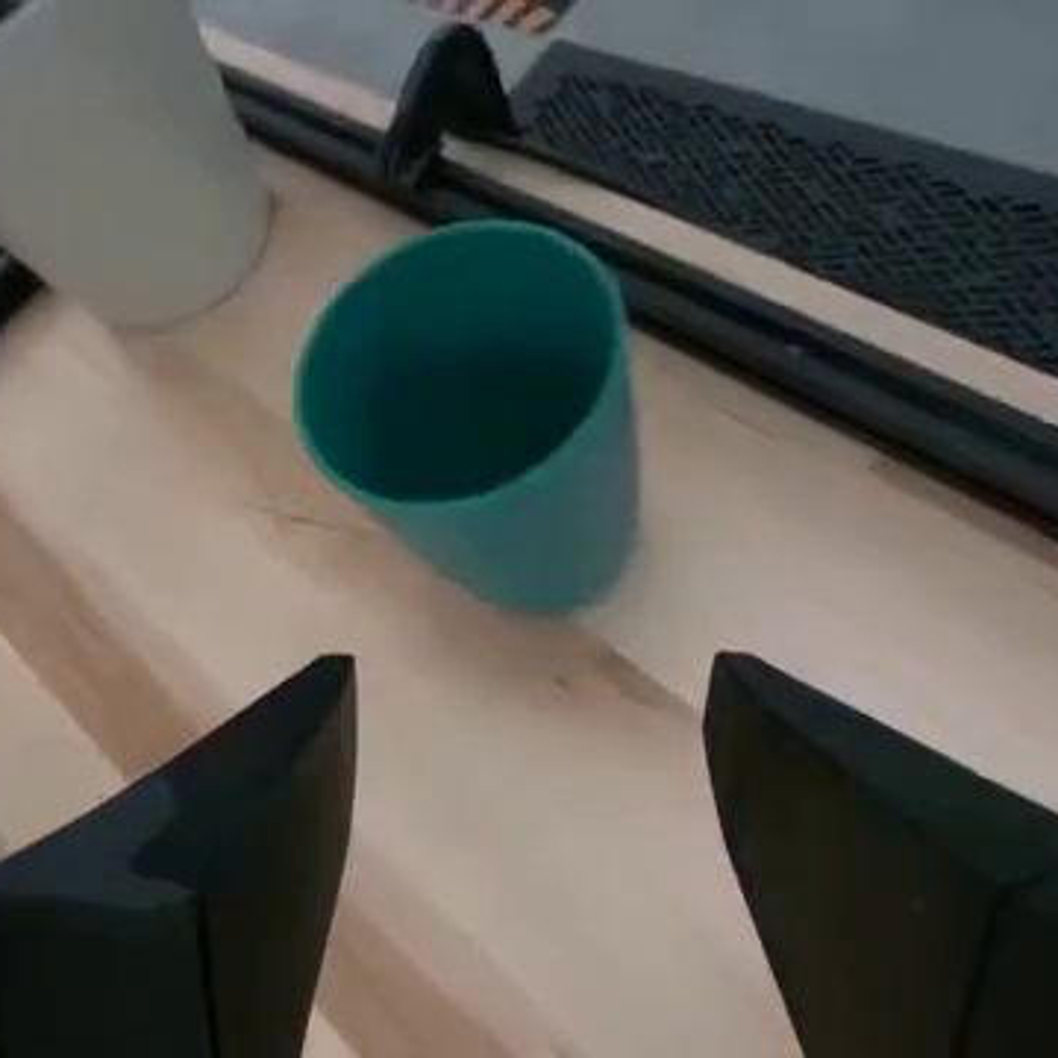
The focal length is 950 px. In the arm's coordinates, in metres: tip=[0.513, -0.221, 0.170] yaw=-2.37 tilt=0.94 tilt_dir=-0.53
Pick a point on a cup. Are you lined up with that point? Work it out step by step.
Cup: pixel (477, 415)
Spot straight below the gripper: (709, 912)
Gap right in the picture: about -0.042 m
Gap up in the picture: about 0.133 m
Picture right, in the arm's axes = (cos(yaw), sin(yaw)) = (cos(-2.37), sin(-2.37)) = (-0.717, -0.697)
Picture up, in the arm's axes = (-sin(yaw), cos(yaw)) = (0.697, -0.717)
Move = gap right * picture right + gap up * picture up = -0.042 * (-0.717, -0.697) + 0.133 * (0.697, -0.717) = (0.123, -0.066) m
Target = tip + move = (0.513, -0.221) + (0.123, -0.066) = (0.636, -0.287) m
Length of the move = sqrt(0.123^2 + (-0.066)^2) = 0.140 m
Lined up (within 0.02 m)? 0.140 >= 0.02, so no
